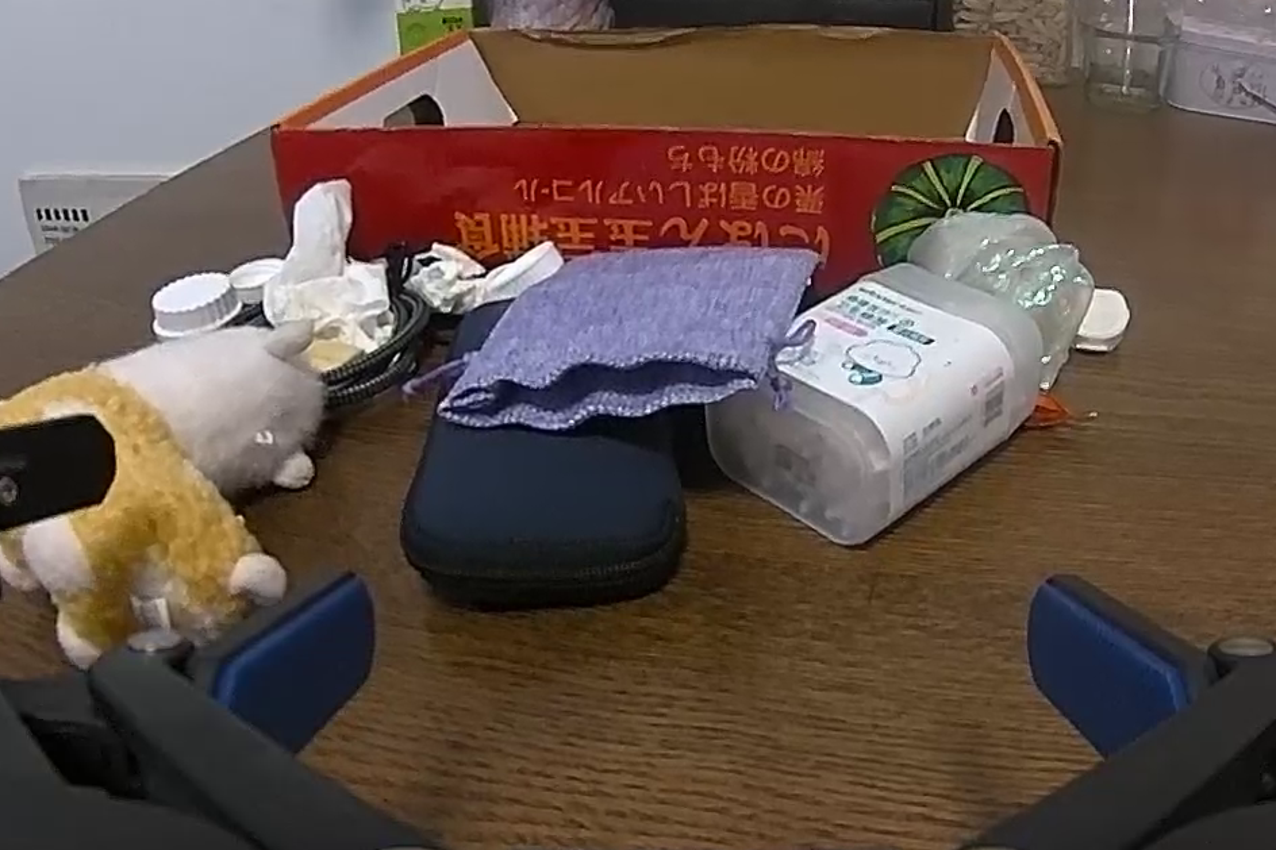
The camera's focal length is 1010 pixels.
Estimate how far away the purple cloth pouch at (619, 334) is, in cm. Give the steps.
Physical size ≈ 9.9 cm
Edge pixels: (463, 363), (799, 302)
Apparent size = √((799 - 463)² + (363 - 302)²) = 341 px
Depth = focal length × physical size / apparent size = 1010 × 9.9 / 341 = 29.3 cm
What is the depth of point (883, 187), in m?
0.37
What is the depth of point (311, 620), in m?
0.11
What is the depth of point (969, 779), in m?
0.20
